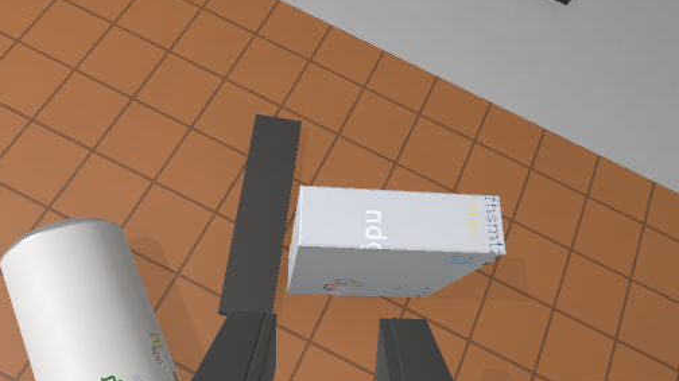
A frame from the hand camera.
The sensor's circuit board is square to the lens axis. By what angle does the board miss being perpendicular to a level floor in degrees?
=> 67
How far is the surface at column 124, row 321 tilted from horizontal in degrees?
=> 42
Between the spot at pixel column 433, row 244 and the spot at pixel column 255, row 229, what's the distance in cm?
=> 11.9
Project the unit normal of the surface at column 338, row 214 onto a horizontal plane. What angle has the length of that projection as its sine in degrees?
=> 0
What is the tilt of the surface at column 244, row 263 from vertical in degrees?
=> 90
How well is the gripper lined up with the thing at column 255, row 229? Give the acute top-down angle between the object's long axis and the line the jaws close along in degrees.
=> 86
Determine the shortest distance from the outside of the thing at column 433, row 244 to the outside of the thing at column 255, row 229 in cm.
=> 0.4
